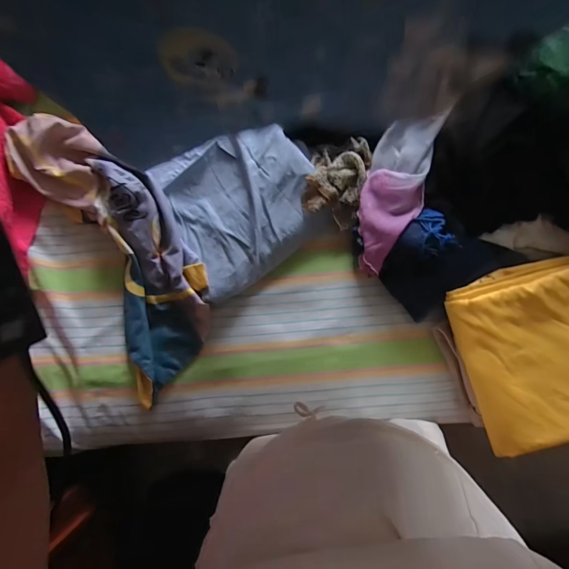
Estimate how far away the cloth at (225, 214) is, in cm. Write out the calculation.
Opposite edges: (179, 233), (313, 169)
Actual size ≈ 30.1 cm
Apparent size = sqrt((313 - 179)^2 + (233 - 169)^2) = 148 px
Focal length ≈ 340 px
Depth = focal length * actual size / apparent size = 340 * 30.1 / 148 = 69.1 cm
